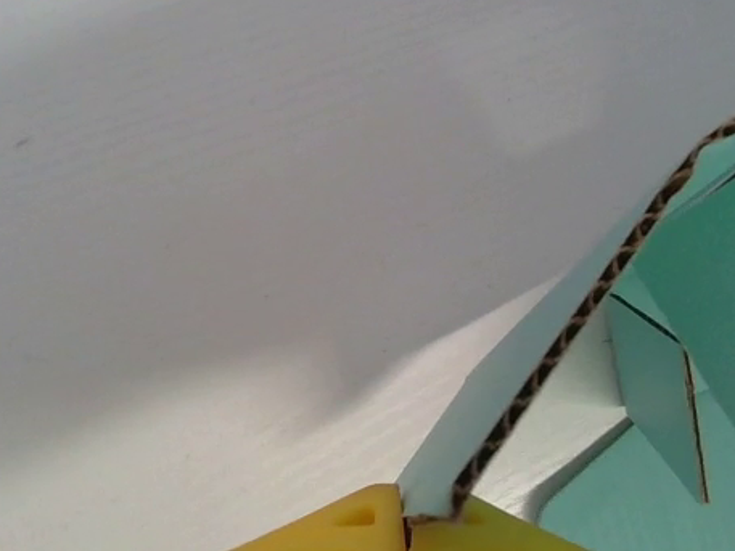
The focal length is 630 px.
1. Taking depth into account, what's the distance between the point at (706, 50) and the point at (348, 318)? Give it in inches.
About 5.2 in
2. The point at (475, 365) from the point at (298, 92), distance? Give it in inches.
About 3.3 in
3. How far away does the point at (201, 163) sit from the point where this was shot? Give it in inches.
About 6.2 in
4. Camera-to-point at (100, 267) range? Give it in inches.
About 6.0 in
